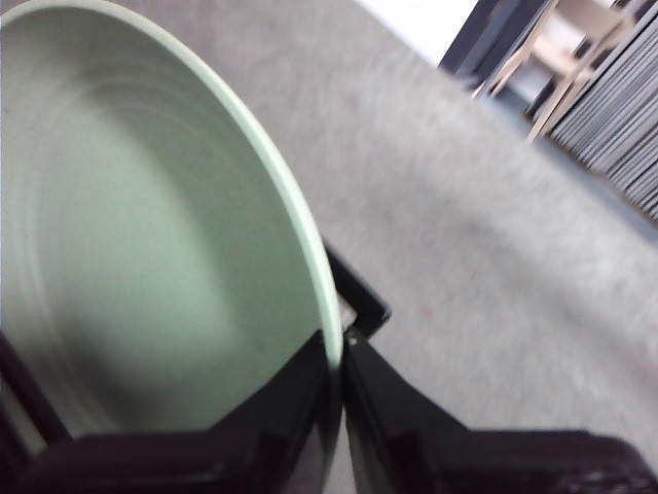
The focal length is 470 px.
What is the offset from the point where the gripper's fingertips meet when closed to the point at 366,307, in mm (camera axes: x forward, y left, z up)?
(146, -18, -9)

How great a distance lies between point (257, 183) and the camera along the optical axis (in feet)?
0.45

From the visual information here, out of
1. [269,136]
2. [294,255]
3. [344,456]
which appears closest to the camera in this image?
[294,255]

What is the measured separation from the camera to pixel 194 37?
0.55 meters

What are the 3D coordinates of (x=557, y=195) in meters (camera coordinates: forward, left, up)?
(0.689, -0.325, 0.078)

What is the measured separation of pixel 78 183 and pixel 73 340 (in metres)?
0.07

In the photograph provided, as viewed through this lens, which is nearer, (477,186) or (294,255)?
(294,255)

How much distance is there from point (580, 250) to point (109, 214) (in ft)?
1.94

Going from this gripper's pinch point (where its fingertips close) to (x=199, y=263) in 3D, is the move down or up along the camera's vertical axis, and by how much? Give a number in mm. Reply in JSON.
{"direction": "up", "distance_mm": 21}

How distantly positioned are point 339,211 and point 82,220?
29.3cm

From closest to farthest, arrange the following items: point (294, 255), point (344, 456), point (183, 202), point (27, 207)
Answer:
point (294, 255), point (183, 202), point (27, 207), point (344, 456)

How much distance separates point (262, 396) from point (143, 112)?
10.6cm

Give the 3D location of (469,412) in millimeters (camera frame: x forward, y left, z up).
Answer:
(361, -102, -126)

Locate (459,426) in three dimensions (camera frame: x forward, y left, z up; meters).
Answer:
(0.079, -0.021, -0.030)

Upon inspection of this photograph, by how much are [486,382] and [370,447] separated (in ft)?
1.10

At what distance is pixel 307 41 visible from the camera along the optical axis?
2.193ft

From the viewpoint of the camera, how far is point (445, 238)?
0.50m

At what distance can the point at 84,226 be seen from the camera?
0.18 m

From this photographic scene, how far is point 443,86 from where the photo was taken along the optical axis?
2.578 feet

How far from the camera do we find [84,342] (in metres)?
0.19

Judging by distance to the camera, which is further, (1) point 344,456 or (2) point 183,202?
(1) point 344,456

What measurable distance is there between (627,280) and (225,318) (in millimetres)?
611

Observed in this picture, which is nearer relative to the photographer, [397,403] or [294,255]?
[397,403]

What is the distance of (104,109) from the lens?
15.9 centimetres

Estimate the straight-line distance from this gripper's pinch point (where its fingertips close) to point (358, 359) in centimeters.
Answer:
2.6

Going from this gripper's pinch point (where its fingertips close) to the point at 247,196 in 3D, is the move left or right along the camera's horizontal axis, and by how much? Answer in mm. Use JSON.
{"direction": "left", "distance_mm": 27}

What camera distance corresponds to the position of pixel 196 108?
13.9 cm
